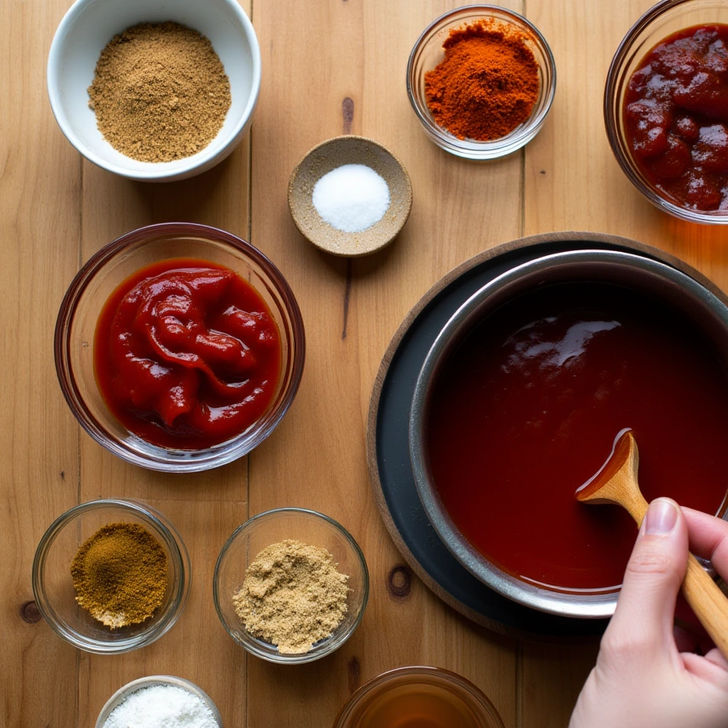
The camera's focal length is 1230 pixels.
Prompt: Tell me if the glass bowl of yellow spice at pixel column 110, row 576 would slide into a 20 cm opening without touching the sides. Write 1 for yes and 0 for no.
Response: 1

